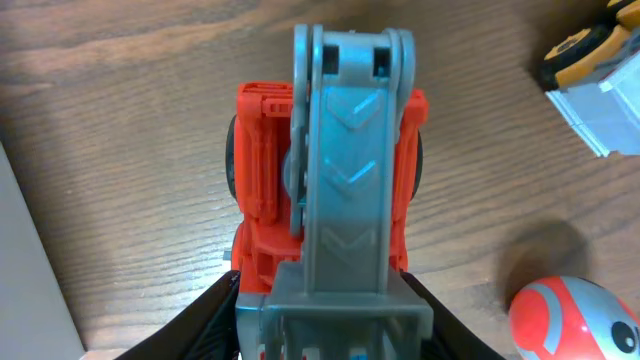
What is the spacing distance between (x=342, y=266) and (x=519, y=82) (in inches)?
7.24

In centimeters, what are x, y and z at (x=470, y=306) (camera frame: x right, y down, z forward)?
(9.9, 8.2, 20.7)

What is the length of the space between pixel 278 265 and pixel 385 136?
43 mm

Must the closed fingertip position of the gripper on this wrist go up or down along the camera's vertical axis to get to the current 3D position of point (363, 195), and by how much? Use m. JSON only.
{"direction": "up", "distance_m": 0.031}

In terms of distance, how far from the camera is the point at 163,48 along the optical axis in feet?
0.64

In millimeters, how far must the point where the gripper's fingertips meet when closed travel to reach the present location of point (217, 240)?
130

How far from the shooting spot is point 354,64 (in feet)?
0.23

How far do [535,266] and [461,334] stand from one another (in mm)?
180

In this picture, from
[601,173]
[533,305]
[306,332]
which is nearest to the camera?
[306,332]

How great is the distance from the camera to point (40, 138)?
0.20 meters

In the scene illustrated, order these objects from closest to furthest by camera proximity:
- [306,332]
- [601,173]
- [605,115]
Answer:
[306,332] < [605,115] < [601,173]

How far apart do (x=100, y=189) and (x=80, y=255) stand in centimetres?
4.7

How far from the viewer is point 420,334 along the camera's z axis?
6.7 centimetres

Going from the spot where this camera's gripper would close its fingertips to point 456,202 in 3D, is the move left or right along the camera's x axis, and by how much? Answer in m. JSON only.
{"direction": "right", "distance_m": 0.087}

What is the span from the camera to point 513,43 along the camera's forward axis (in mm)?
190

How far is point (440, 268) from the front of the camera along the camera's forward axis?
20.5 centimetres

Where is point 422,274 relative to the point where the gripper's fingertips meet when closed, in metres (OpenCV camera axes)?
(0.067, 0.026, 0.111)

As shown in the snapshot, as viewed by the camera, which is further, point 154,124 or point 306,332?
point 154,124

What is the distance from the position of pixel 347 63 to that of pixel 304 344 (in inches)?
2.38

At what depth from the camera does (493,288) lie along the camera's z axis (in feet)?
0.68

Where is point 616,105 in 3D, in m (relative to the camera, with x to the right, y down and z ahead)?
(0.129, -0.031, 0.138)

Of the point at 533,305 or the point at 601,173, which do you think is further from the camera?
the point at 601,173

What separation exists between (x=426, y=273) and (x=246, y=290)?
154 mm

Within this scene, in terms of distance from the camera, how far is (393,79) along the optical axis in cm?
6.9

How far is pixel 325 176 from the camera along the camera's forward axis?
0.233 ft

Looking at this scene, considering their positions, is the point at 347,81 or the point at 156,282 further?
the point at 156,282

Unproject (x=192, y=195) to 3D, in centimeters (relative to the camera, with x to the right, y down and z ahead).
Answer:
(-7.9, 1.1, 20.5)
